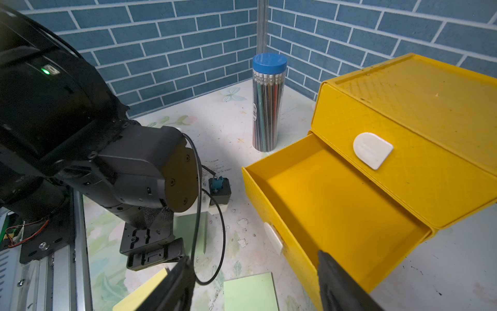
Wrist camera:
Q1. How far above or below the gripper's pointing line is the blue lid in the wrist camera image in inches?
A1. up 3.7

Q2. How far away along the pointing direction is the blue lid from the gripper fingertips in inches? Digits only.
A2. 12.1

Q3. In the image from the wrist camera, what shift lines the gripper up on the light green sticky note at pixel <249, 293> in inches?
A3. left 0.3, then down 7.9

Q4. From fingertips to the pale yellow sticky note at pixel <132, 301>, what's the distance in inches? Digits only.
A4. 11.1

Q5. How far does the drawer at pixel <328, 211> sit from the gripper fingertips in inches? Digits only.
A5. 8.4

Q6. How far is the blue lid laterally from where the fingertips are in inches?
A6. right 1.0

